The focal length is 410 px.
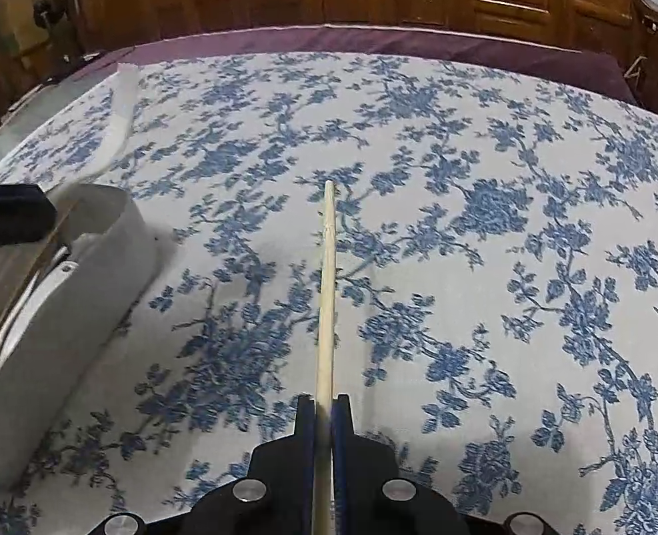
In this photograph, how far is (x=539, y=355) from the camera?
187mm

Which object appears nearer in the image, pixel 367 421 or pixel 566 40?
pixel 367 421

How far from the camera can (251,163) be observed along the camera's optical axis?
13.19 inches

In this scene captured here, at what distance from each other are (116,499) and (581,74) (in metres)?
1.00

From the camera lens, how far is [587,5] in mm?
721

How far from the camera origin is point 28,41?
1.23 metres

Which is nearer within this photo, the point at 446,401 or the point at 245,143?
the point at 446,401

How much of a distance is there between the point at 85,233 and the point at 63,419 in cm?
16.9

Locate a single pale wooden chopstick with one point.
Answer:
(327, 286)

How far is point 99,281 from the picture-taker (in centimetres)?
21.2

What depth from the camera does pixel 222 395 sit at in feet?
0.64

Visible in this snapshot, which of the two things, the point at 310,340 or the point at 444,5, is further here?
the point at 444,5

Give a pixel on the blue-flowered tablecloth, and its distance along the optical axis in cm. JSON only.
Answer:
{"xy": [559, 259], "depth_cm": 22.7}

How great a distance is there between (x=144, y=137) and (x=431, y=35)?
2.552ft

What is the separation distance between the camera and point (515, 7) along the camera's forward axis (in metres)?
0.82

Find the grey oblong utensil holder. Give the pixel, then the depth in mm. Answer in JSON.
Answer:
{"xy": [105, 286], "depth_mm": 217}

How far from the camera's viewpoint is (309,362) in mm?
202

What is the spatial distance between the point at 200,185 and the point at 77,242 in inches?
4.54

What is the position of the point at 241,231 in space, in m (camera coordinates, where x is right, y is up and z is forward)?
(-0.060, 0.025, 0.277)

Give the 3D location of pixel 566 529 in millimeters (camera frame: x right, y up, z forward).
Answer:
(103, -108, 127)
